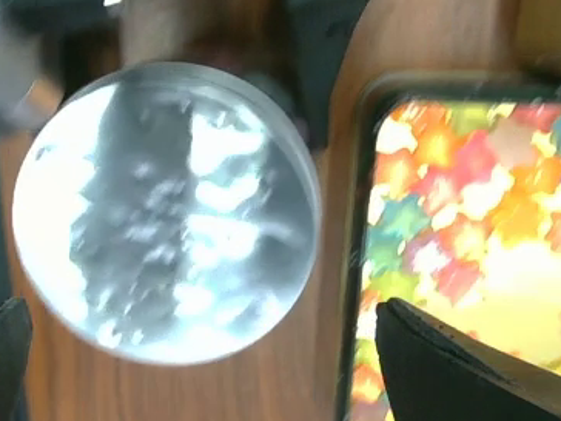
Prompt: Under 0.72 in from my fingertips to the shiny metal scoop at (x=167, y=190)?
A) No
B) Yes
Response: A) No

